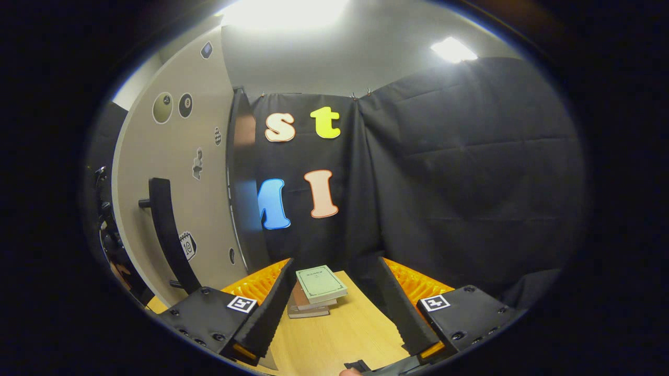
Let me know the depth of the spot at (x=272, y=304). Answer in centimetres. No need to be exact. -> That's 7 cm.
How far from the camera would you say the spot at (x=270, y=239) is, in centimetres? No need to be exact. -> The camera is 75 cm from the spot at (x=270, y=239).
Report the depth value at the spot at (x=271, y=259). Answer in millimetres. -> The depth is 743 mm.
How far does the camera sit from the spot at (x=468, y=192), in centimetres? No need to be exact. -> The depth is 54 cm.
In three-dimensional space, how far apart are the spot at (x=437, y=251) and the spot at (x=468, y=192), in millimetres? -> About 340 mm, straight-line.
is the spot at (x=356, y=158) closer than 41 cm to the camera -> no
